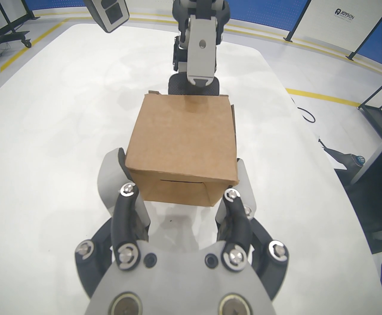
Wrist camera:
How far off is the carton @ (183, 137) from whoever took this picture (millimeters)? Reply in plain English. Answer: Somewhere near 108 mm.
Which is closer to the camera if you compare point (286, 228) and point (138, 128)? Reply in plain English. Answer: Going with point (138, 128).
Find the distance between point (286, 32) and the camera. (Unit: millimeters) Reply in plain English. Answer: Roughly 2352 mm from the viewpoint.
